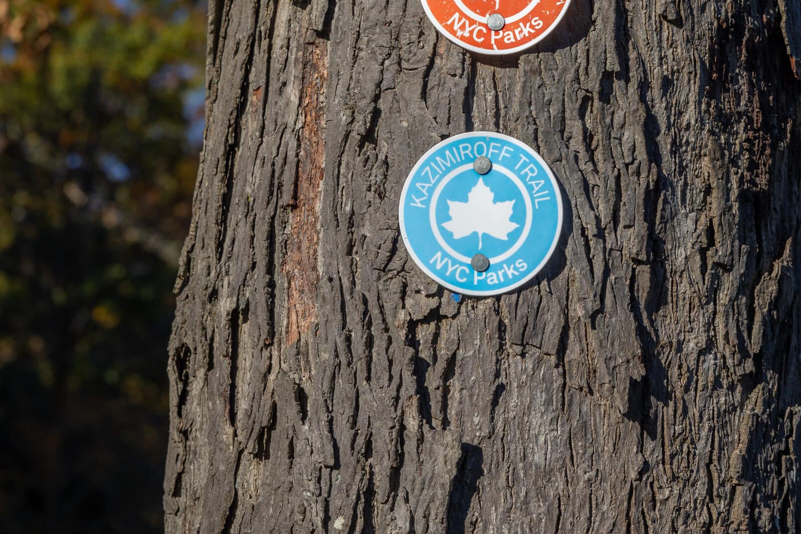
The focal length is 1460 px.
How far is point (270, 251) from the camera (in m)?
0.83
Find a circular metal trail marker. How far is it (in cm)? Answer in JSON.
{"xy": [481, 213], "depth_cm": 79.6}
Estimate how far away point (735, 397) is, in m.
0.80
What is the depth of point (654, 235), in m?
0.79
